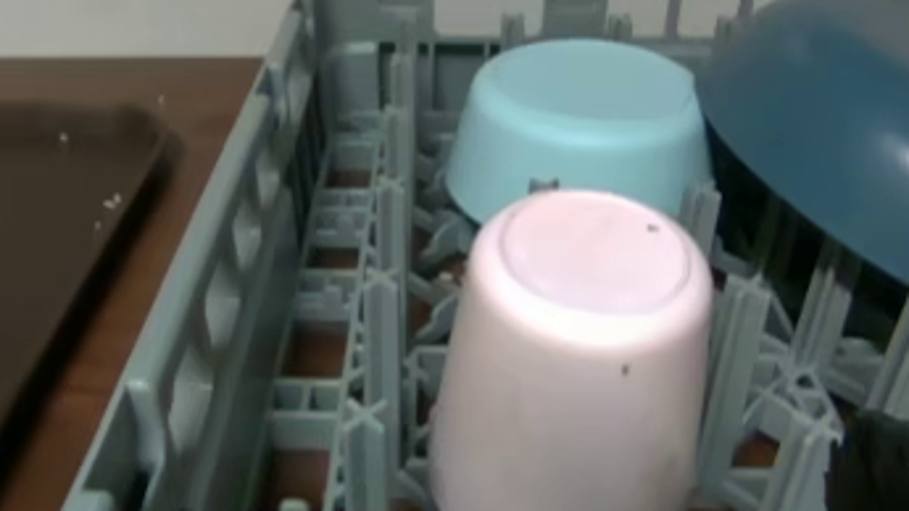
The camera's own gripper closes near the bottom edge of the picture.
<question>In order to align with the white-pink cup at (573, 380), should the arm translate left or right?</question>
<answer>Right.</answer>
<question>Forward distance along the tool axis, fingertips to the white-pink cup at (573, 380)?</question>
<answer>7.9 centimetres.</answer>
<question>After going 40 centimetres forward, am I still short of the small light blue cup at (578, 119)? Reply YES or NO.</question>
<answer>NO.</answer>
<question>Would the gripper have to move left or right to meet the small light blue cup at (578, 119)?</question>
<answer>Right.</answer>
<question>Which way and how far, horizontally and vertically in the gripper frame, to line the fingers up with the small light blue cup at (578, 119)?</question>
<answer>6.8 centimetres right and 4.3 centimetres down.</answer>
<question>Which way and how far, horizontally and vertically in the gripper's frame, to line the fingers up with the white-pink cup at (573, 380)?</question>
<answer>3.9 centimetres right and 4.6 centimetres down.</answer>
